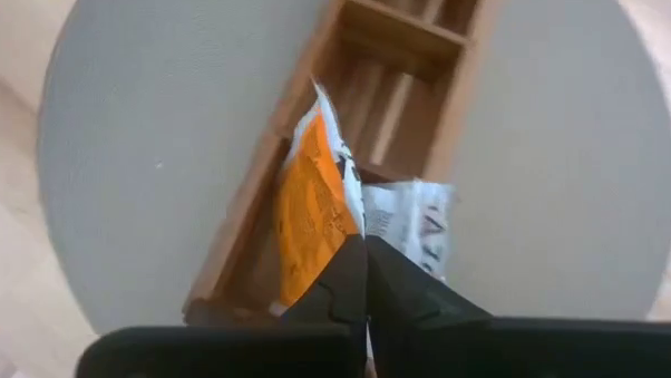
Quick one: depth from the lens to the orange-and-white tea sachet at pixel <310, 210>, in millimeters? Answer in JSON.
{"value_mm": 133}
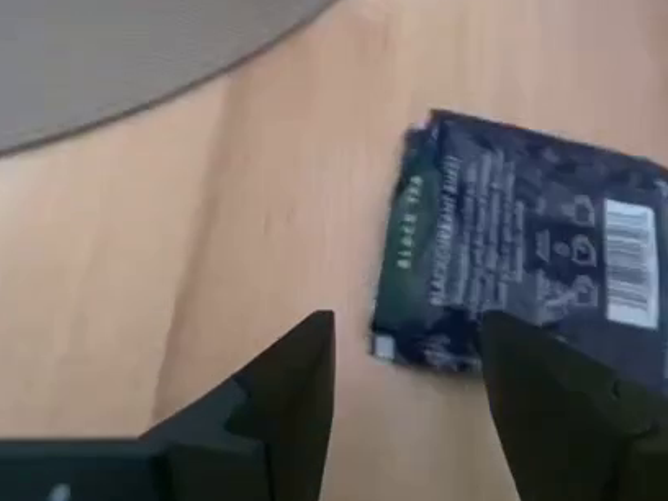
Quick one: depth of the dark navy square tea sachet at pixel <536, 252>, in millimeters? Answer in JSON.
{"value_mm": 122}
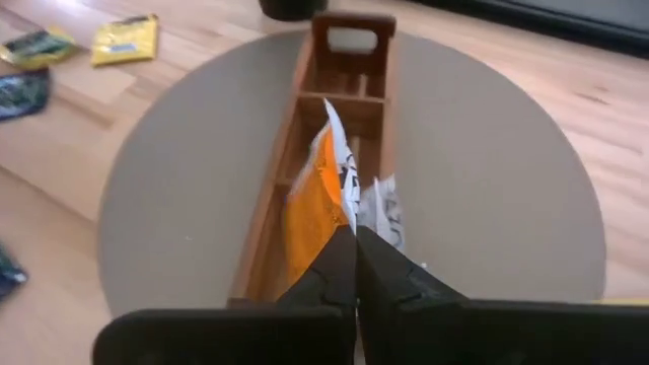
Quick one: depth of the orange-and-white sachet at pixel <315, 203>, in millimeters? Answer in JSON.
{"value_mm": 130}
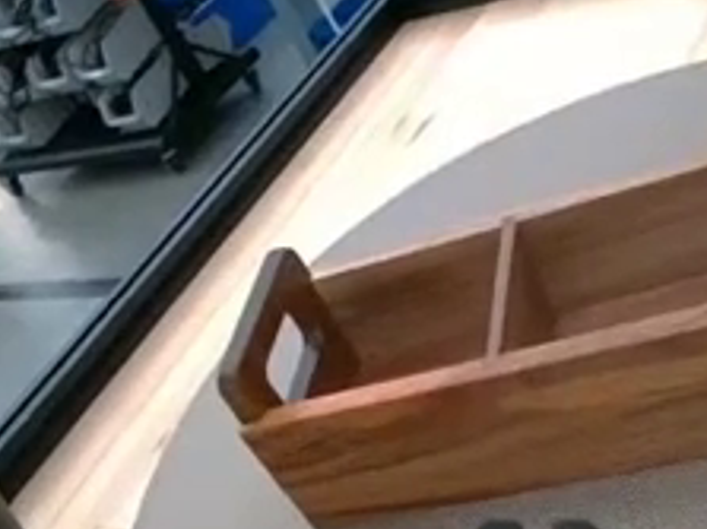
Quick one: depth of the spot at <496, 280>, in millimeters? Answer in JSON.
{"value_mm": 309}
